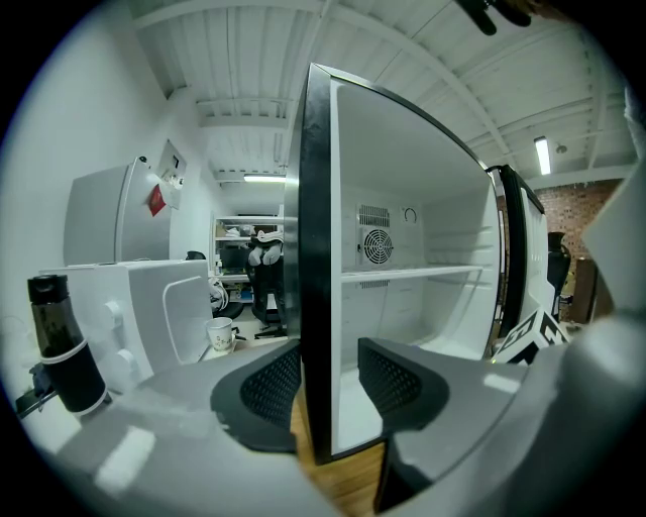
Q: Estimate the real-world distance between the round fan vent @ (375, 246) and the white mug @ (222, 333).
A: 0.41 m
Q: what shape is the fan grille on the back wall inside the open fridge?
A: round
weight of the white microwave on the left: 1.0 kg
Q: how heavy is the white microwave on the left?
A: 1.0 kg
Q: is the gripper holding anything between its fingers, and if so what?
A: the edge of an open door
Q: Work out how far the white mug @ (222, 333) is from the camera's viewpoint.
A: 0.29 m
Q: Pixel (370, 368) or the round fan vent @ (375, 246): which one is nearer the camera?
A: pixel (370, 368)
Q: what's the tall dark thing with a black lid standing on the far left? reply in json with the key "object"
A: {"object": "bottle"}
